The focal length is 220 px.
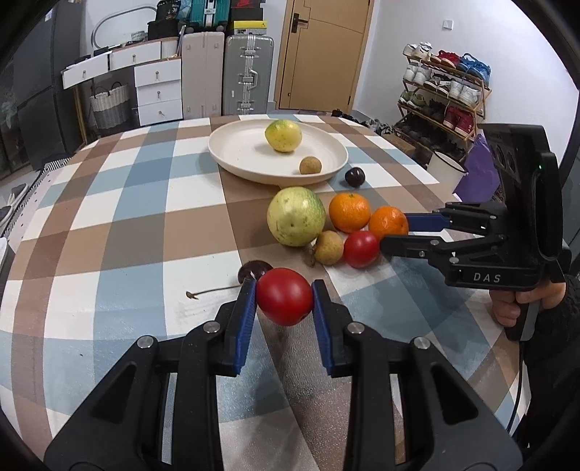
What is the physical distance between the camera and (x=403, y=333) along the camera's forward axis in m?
0.145

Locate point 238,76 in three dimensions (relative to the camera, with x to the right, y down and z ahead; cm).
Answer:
(-33.4, -109.4, 132.8)

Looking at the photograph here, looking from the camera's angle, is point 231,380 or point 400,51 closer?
point 231,380

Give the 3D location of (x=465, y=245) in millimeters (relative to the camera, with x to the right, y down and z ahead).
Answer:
(133, 13, 124)

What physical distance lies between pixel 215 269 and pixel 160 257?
0.052 m

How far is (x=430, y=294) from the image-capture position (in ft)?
0.566

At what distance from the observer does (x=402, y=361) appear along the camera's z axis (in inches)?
2.37

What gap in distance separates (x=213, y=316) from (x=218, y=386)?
0.166 ft

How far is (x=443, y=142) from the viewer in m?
1.257

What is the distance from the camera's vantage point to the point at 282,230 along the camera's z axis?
0.170m

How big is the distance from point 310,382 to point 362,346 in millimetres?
79

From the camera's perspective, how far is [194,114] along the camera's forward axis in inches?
56.61

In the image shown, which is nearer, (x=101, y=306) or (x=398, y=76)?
(x=101, y=306)

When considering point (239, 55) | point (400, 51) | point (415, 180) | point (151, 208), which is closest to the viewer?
point (151, 208)

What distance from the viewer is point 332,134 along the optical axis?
1.390ft

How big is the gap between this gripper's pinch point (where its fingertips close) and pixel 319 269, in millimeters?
61

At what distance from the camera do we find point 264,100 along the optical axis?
5.026 feet

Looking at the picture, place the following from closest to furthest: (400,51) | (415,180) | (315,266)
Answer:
(315,266) → (415,180) → (400,51)

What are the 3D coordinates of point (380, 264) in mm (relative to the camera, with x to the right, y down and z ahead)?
(90, 35, 195)

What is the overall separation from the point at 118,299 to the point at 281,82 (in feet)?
7.856

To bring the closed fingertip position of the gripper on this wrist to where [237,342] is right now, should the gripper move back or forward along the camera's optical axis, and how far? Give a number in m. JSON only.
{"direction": "back", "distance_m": 0.059}

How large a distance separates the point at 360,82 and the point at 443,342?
9.489 feet

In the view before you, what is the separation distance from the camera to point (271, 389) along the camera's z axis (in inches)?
4.40

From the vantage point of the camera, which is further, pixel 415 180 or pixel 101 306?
pixel 415 180

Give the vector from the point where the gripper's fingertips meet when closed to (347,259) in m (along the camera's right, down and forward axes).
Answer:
(0.052, -0.008, 0.048)

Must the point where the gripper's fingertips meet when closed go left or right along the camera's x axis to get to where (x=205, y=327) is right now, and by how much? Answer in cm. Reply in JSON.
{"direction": "left", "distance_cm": 3.0}

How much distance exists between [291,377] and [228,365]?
0.257 ft
